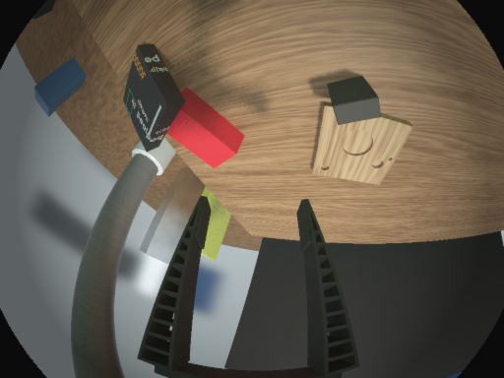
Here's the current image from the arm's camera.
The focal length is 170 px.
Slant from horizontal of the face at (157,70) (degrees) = 89
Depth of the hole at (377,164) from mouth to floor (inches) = 0.2
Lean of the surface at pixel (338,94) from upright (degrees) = 0
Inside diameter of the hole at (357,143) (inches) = 1.6
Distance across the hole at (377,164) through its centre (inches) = 0.7
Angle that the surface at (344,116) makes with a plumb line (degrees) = 90
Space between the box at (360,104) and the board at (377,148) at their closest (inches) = 0.2
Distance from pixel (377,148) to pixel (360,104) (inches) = 3.9
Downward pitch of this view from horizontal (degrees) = 32
